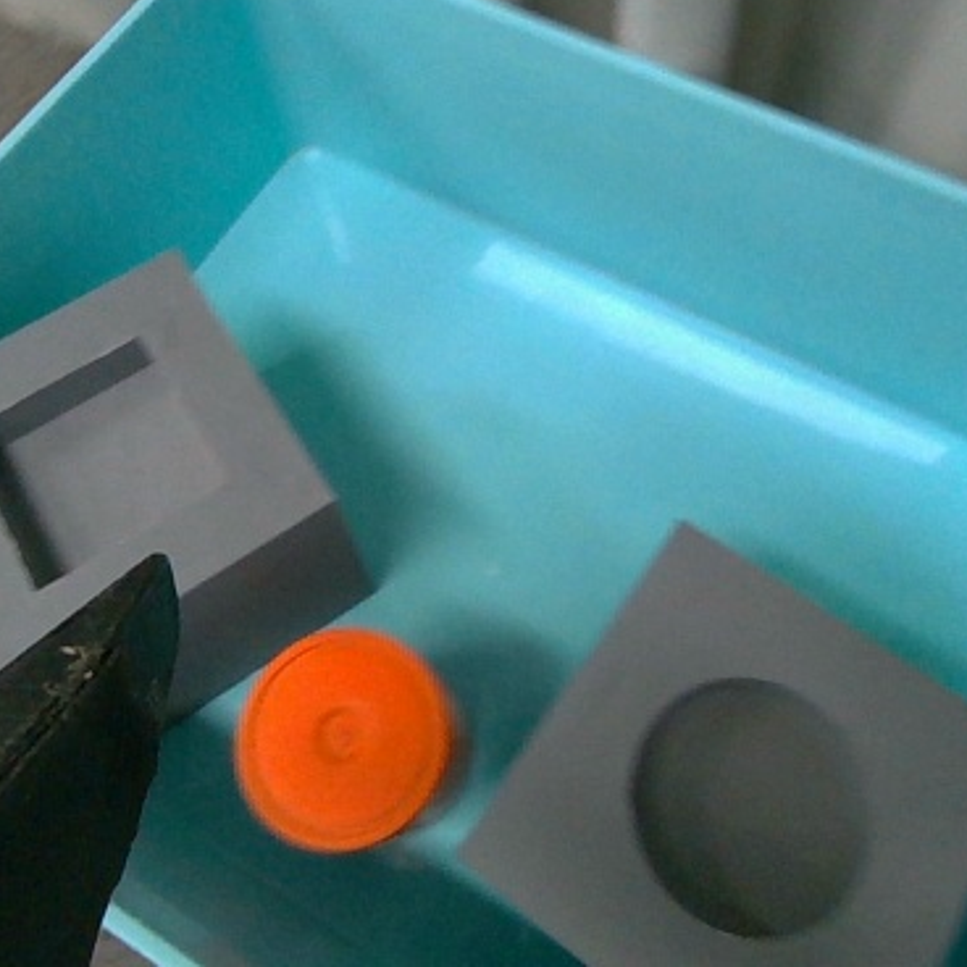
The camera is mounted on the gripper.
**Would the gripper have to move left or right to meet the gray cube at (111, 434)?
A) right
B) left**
B

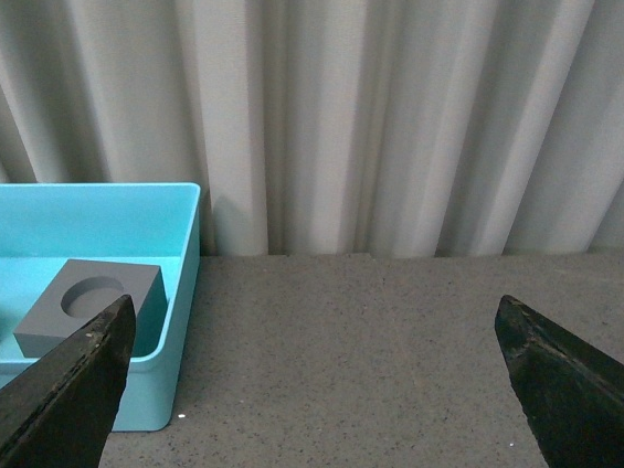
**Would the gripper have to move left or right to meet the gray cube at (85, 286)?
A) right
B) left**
B

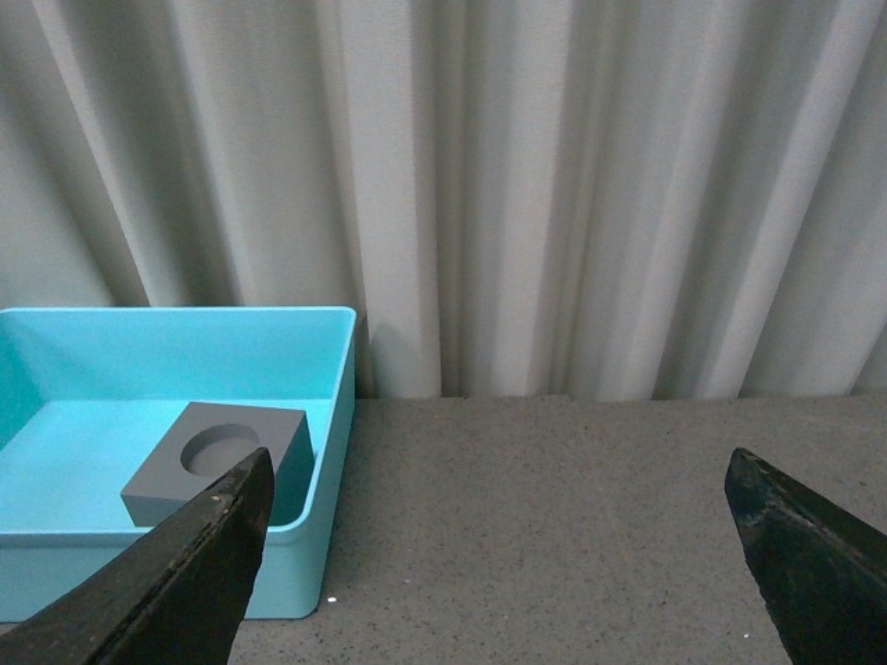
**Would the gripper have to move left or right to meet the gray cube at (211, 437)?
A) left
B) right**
A

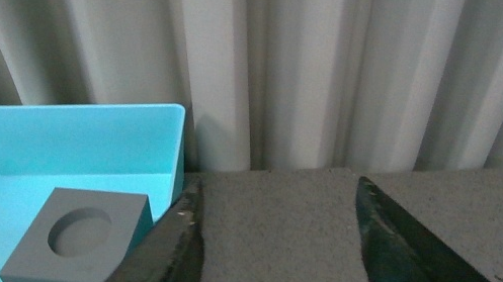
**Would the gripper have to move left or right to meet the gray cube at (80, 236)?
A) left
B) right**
A

